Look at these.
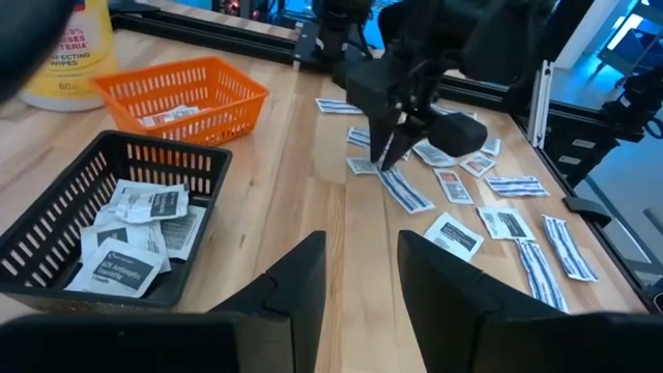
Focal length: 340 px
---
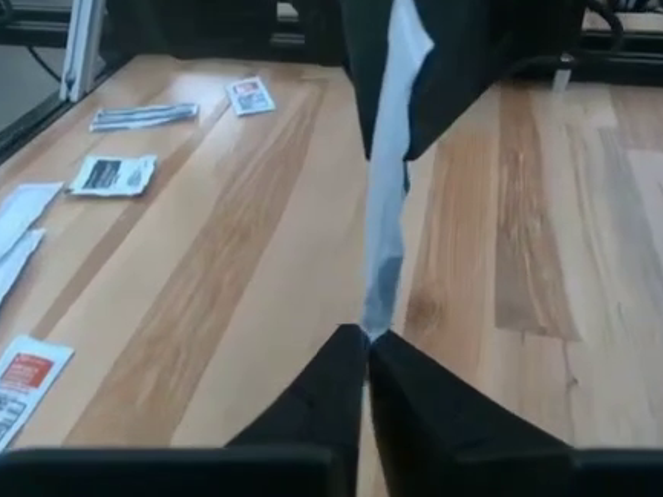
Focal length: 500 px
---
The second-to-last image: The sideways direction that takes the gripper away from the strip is left.
